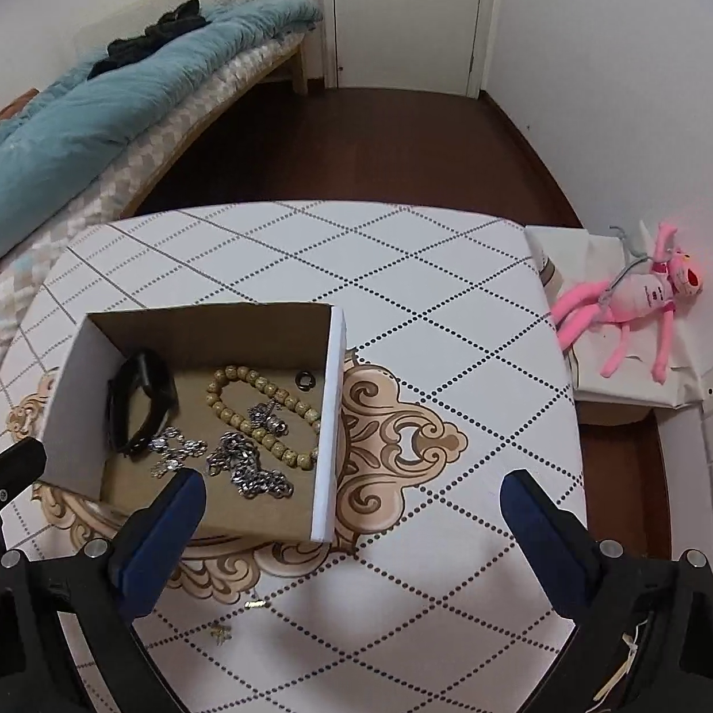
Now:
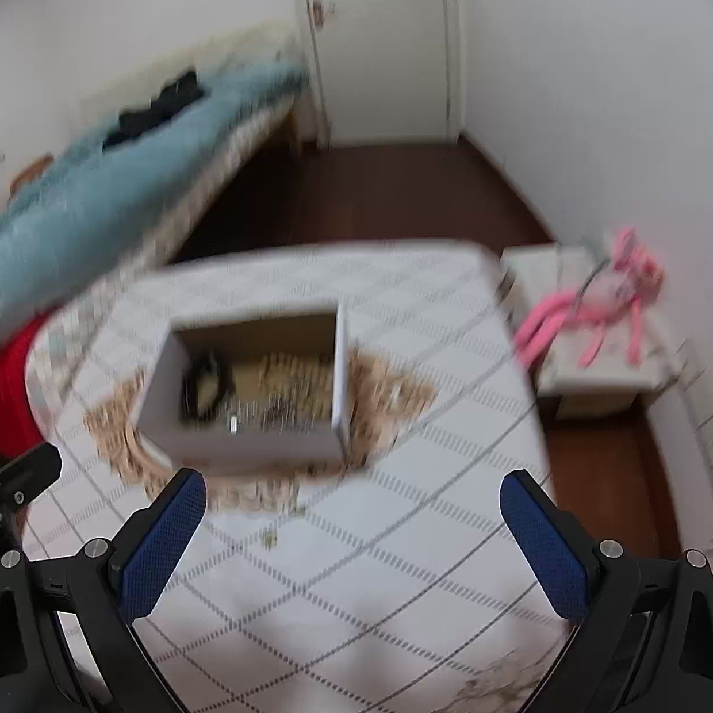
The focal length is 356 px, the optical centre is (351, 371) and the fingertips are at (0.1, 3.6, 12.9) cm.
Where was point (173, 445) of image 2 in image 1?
[90, 488]
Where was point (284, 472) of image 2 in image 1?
[241, 547]
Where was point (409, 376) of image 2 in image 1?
[427, 409]
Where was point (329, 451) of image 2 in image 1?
[306, 523]
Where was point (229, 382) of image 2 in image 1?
[170, 398]
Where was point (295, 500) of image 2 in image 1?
[255, 587]
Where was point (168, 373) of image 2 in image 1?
[84, 381]
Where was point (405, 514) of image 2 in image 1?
[402, 621]
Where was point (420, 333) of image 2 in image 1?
[446, 342]
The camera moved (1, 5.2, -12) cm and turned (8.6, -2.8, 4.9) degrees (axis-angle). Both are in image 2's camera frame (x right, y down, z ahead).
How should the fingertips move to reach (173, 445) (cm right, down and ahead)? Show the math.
Match in image 1: (90, 488)
Lens distortion: too large to triangulate
Depth ≈ 27.6 cm
Right of the camera ≈ -15.5 cm
Down from the camera ≈ 6.4 cm
From the fingertips = (right, down, depth) - fingertips = (-15.5, 6.4, 27.6) - (0.1, 3.6, 12.9) = (-15.6, 2.8, 14.7) cm
Would the fingertips close on that exact spot? no
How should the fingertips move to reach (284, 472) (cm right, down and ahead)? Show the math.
Match in image 1: (241, 547)
Lens distortion: too large to triangulate
Depth ≈ 29.6 cm
Right of the camera ≈ -5.8 cm
Down from the camera ≈ 8.8 cm
From the fingertips = (right, down, depth) - fingertips = (-5.8, 8.8, 29.6) - (0.1, 3.6, 12.9) = (-5.9, 5.2, 16.7) cm
Would the fingertips close on that exact spot? no
